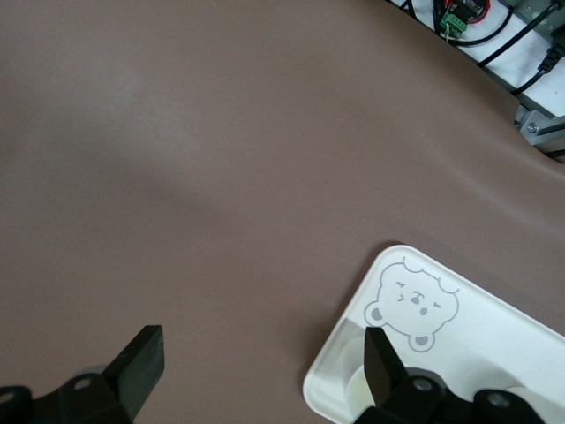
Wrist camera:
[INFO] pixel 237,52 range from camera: 39.0 cm
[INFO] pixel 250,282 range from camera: 39.8 cm
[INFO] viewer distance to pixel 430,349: 40.2 cm
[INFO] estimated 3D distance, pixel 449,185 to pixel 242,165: 24.4 cm
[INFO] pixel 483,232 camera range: 40.2 cm
